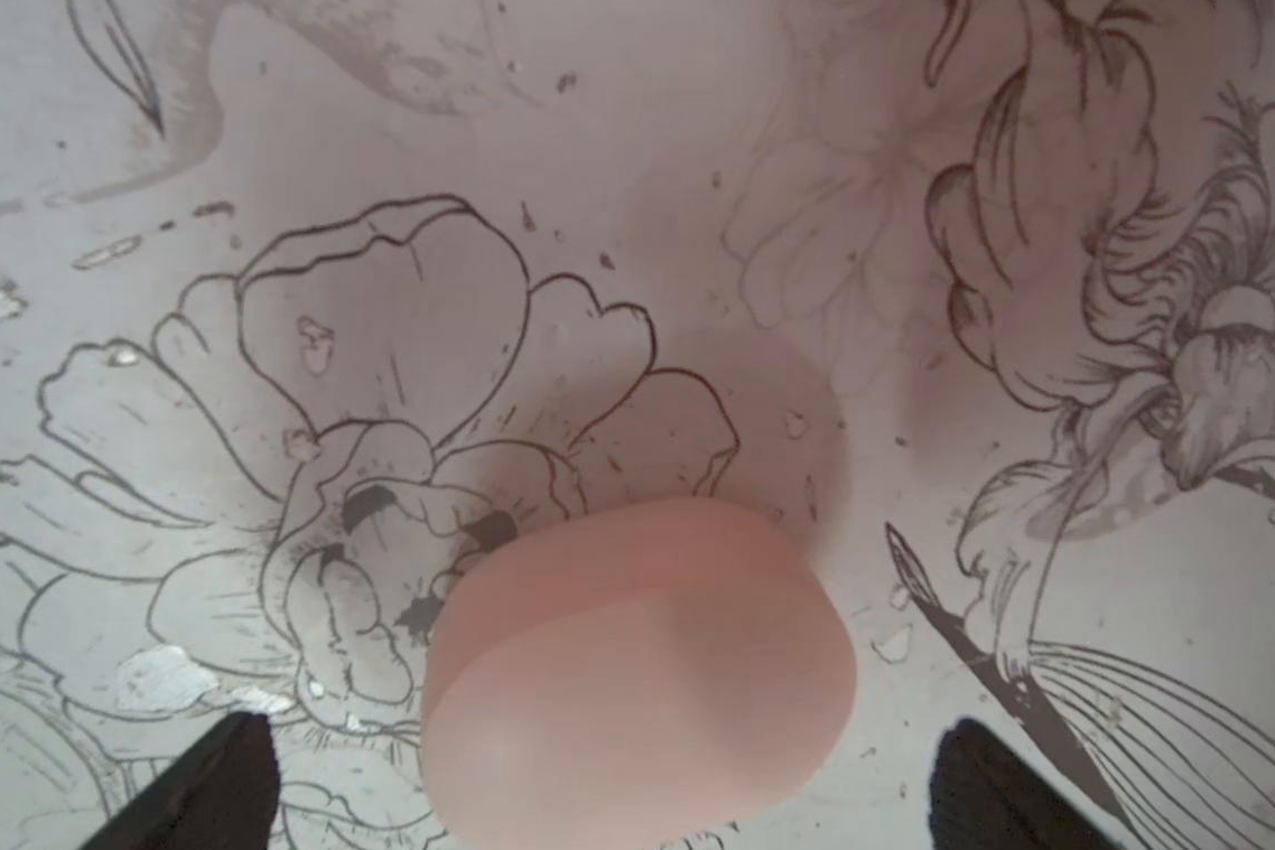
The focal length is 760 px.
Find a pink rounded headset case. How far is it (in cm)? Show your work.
Location: (633, 679)
Edges: (422, 742), (840, 618)
Size in the image = √((840 - 422)² + (742 - 618)²) = 436 px
Physical size ≈ 5.6 cm
Distance from the camera = focal length · physical size / size in the image = 760 · 5.6 / 436 = 9.8 cm
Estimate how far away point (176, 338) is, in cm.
9.8
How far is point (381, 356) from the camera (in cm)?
10.3
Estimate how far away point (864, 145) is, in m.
0.106
